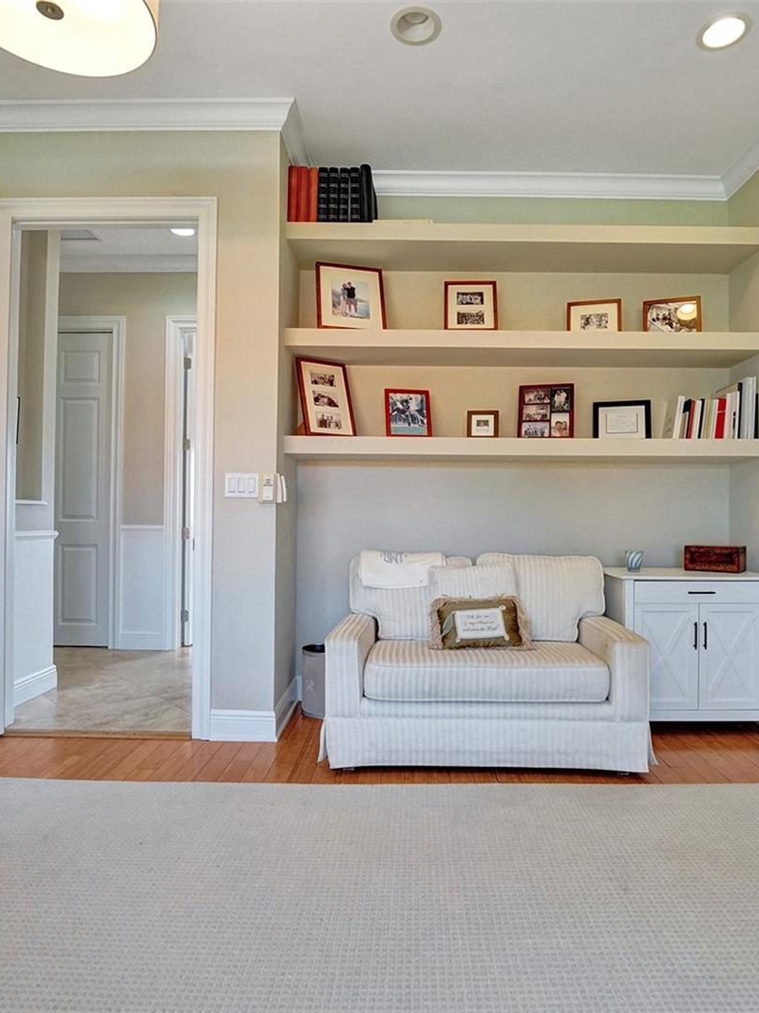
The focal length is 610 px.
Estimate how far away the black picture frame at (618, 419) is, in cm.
324.4
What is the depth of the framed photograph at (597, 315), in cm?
320.1
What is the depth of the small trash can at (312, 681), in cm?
292.2
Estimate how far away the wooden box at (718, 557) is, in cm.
291.6
